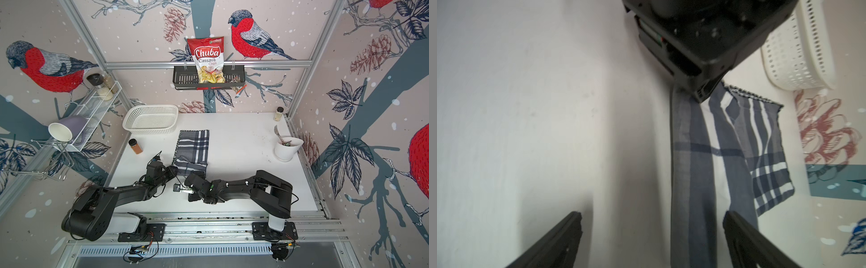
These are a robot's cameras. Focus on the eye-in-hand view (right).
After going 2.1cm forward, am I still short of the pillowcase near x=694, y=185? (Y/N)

Y.

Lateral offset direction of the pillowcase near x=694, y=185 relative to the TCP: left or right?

Right.

